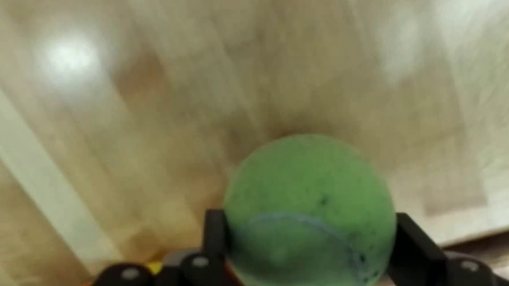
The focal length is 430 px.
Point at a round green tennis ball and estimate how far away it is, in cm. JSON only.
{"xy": [307, 201], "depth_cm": 13.0}
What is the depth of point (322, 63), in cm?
17.6
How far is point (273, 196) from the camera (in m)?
0.13
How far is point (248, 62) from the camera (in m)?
0.18
